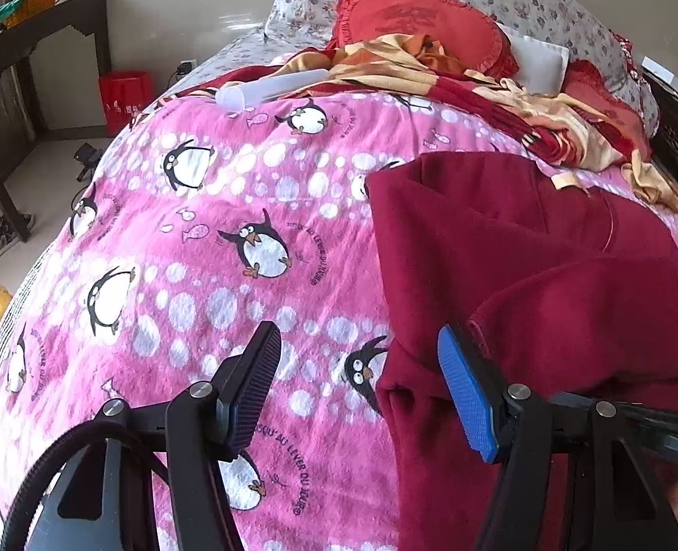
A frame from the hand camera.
Q1. For the log: distance between the dark red garment seen at x=542, y=237 and the red heart cushion seen at x=414, y=21, in centimetres?
A1. 57.7

Q2. How far does the white tube seen at x=270, y=90 lie from the point of view of this shot, in centimetres?
A2. 28.7

Q3. how far between the pink penguin blanket seen at x=208, y=237 and the spot at x=413, y=59
Report lengths in centimetres.
A3. 43.7

